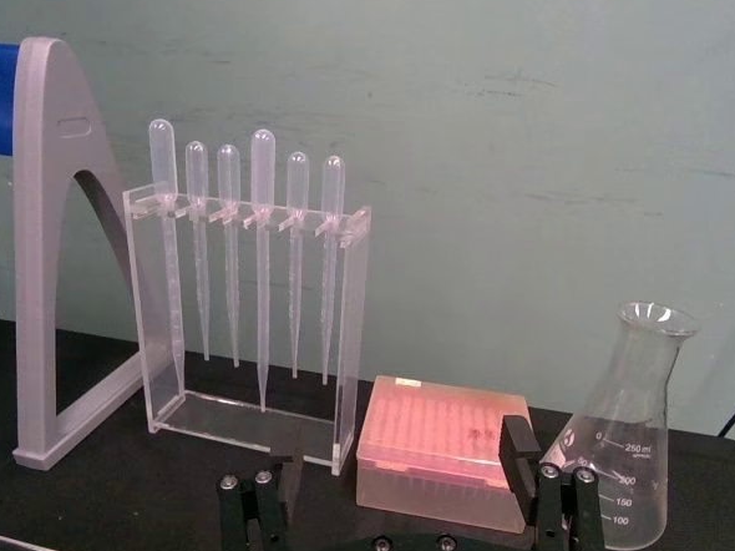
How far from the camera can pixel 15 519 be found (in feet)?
0.977

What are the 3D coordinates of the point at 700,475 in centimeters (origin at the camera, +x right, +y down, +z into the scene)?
(26.0, 15.6, 38.0)

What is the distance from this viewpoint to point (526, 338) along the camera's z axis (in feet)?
2.421

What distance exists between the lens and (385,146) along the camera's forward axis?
0.671 metres

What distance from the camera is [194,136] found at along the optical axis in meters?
0.715

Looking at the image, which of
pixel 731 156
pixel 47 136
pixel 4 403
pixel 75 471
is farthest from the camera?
pixel 731 156

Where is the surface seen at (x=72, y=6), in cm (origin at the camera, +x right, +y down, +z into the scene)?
(-41.3, -37.6, 68.2)

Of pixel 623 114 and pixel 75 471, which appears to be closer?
pixel 75 471

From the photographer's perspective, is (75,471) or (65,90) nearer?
(65,90)

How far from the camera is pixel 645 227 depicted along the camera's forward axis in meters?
0.650

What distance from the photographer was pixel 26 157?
297mm

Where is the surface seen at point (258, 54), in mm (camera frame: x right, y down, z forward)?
(-148, -299, 663)

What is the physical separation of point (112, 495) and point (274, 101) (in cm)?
53.0

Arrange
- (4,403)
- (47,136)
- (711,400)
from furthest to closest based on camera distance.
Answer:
1. (711,400)
2. (4,403)
3. (47,136)

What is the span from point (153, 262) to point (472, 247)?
0.471 meters

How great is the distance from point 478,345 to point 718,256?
13.40 inches

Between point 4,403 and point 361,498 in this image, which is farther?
point 4,403

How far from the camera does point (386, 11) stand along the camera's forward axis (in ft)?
2.023

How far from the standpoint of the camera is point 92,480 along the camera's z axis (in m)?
0.329

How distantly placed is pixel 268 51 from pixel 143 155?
24.9cm

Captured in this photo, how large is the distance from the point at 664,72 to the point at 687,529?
1.664 feet

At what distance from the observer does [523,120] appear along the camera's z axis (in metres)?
0.629

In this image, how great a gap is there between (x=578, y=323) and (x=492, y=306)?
126 mm
